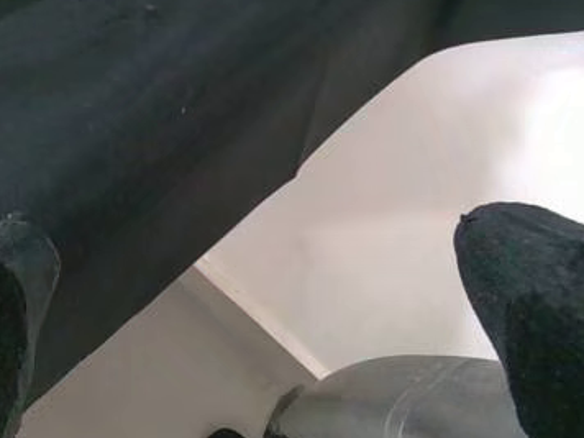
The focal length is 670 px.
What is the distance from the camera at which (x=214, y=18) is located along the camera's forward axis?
25.3cm

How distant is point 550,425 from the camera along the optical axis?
0.084 metres

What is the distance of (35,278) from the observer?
89mm

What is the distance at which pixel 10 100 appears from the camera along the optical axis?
0.654 ft

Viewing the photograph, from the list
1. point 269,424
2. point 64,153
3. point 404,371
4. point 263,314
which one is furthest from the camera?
point 263,314

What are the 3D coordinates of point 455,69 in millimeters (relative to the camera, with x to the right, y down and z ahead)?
(115, -107, 482)

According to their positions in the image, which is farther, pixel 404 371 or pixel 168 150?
pixel 404 371

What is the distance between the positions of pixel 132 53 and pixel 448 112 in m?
0.332

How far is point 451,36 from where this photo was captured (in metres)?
0.416

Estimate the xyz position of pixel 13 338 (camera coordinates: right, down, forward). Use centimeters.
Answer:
(-3.5, 1.5, 8.2)

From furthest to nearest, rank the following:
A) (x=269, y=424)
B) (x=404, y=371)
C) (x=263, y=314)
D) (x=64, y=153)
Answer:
(x=263, y=314) → (x=269, y=424) → (x=404, y=371) → (x=64, y=153)

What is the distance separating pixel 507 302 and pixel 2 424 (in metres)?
0.065

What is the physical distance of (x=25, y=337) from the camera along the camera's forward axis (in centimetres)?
8.5

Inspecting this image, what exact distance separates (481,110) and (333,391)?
226 millimetres

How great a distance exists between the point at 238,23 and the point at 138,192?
0.082m

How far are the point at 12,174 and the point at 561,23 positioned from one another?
0.347m

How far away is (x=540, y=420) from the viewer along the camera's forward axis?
0.085 metres

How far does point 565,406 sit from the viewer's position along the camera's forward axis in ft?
0.270

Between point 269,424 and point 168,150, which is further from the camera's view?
point 269,424

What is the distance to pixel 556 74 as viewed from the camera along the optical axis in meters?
0.443

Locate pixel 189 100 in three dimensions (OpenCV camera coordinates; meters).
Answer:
(-0.037, -0.042, 0.236)

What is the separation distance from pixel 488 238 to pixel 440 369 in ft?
1.064

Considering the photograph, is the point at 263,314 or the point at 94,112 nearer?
the point at 94,112
